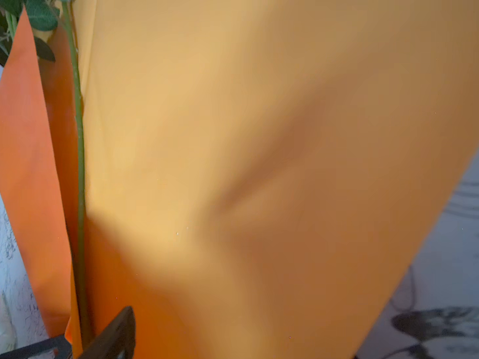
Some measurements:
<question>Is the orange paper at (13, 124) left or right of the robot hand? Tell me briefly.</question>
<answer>It's left for the orange paper at (13, 124).</answer>
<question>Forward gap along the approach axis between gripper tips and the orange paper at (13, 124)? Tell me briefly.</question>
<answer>Looks like 21.3 centimetres.</answer>
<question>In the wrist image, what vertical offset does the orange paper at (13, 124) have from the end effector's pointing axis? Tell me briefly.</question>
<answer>Roughly 3.6 centimetres up.</answer>
